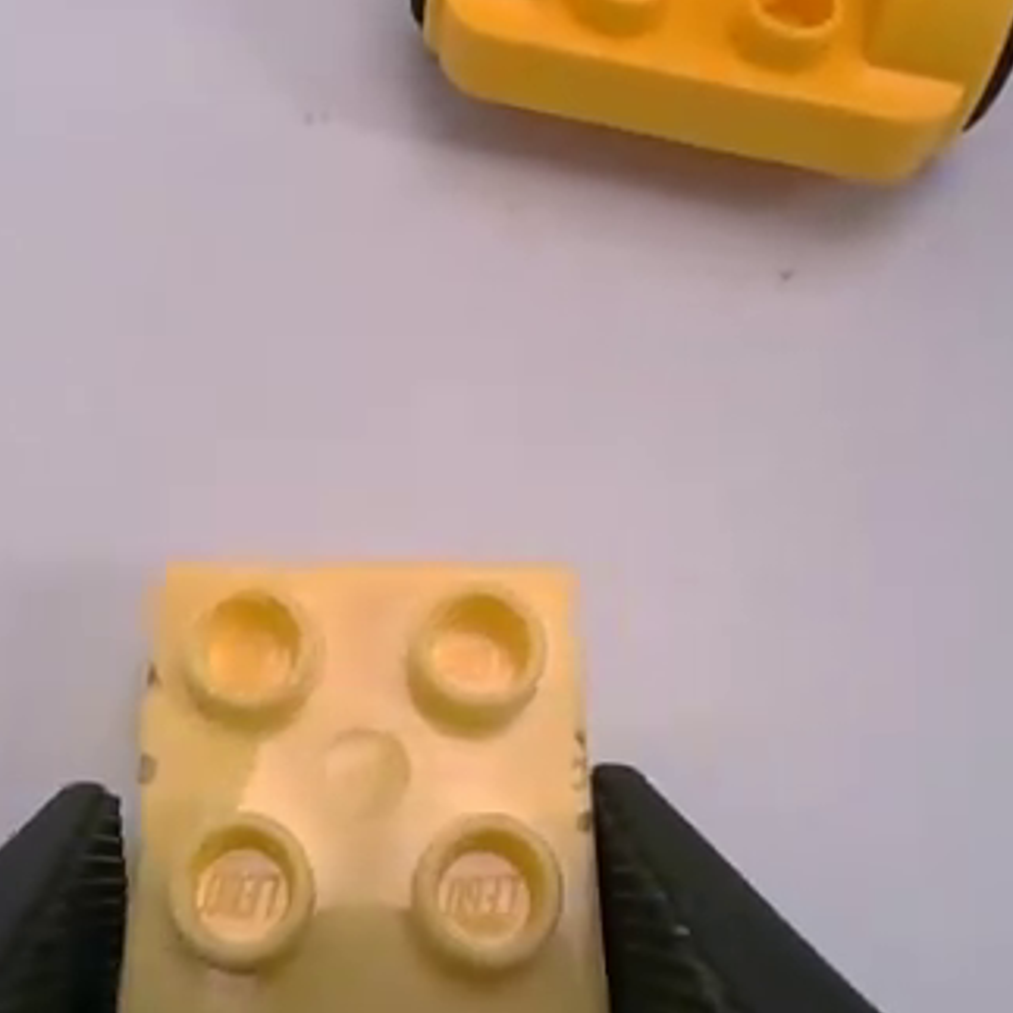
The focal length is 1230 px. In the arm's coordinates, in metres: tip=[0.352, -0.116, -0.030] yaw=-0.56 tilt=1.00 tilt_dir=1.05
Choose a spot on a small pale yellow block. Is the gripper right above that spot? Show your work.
Small pale yellow block: at (362, 766)
Where the gripper would land: (349, 841)
Offset right in the picture ≈ 0.001 m
Offset up in the picture ≈ 0.003 m
Picture right, in the arm's axes = (cos(yaw), sin(yaw)) = (cos(-0.56), sin(-0.56)) = (0.847, -0.531)
Picture up, in the arm's axes = (-sin(yaw), cos(yaw)) = (0.531, 0.847)
Move = offset right × picture right + offset up × picture up = 0.001 × (0.847, -0.531) + 0.003 × (0.531, 0.847) = (0.002, 0.002) m
New position = tip + move = (0.352, -0.116) + (0.002, 0.002) = (0.354, -0.114) m
Distance to move = √(0.002² + 0.002²) = 0.003 m
Lined up (within 0.02 m)? 0.003 < 0.02, so yes
